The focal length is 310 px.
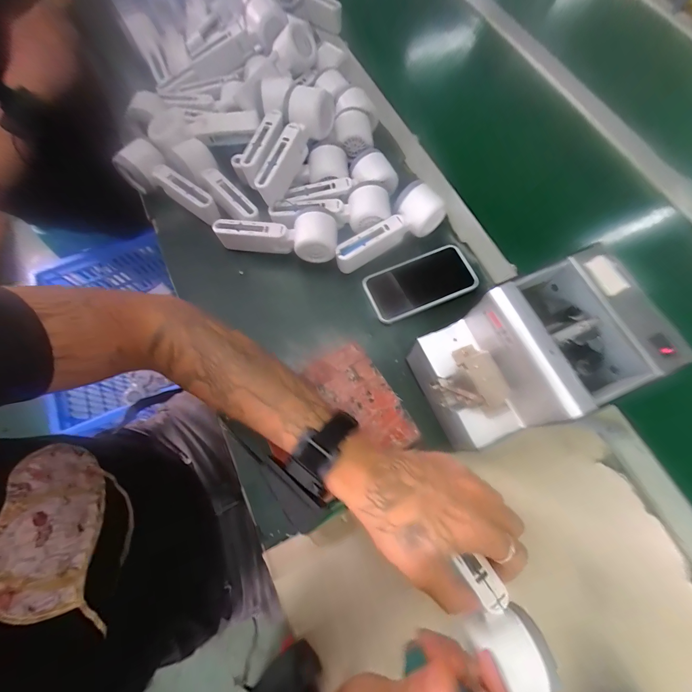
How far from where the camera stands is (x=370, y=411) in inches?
13.73

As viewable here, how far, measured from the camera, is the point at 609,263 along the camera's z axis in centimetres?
27.6

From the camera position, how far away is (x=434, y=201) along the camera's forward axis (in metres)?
0.422

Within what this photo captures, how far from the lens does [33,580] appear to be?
0.216 m

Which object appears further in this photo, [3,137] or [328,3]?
[328,3]

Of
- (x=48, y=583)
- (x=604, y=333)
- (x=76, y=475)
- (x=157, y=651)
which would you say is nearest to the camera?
(x=48, y=583)

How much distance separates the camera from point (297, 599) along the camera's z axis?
1.068ft

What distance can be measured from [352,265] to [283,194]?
140mm

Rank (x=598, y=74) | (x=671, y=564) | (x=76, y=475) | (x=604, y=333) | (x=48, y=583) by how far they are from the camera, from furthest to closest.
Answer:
(x=598, y=74), (x=671, y=564), (x=604, y=333), (x=76, y=475), (x=48, y=583)

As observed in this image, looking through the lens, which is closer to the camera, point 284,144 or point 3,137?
point 284,144

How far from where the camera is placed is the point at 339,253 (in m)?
0.418

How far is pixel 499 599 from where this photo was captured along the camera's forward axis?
25.2cm

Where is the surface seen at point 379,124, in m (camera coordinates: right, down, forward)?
(0.054, -0.352, 0.499)

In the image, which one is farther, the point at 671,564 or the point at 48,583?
the point at 671,564

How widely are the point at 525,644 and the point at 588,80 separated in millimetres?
1567

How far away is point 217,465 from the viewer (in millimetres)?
478

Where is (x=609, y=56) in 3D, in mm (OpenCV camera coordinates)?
(847, -929, 1004)

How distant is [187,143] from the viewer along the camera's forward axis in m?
0.453

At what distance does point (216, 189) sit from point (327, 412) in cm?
36.4

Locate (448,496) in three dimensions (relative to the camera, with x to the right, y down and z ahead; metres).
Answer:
(0.076, 0.111, 0.232)

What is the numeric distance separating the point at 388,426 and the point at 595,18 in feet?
4.441

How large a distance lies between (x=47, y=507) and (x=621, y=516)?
54.3 cm

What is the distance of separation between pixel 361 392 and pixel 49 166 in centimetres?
73.0
